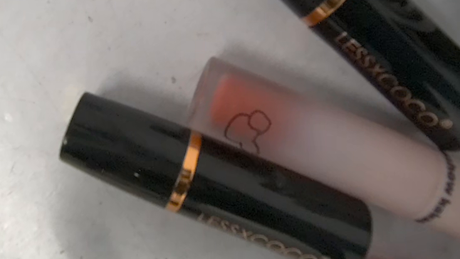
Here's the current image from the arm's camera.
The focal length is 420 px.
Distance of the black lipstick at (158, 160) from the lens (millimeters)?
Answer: 101
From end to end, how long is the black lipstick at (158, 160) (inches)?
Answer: 3.1
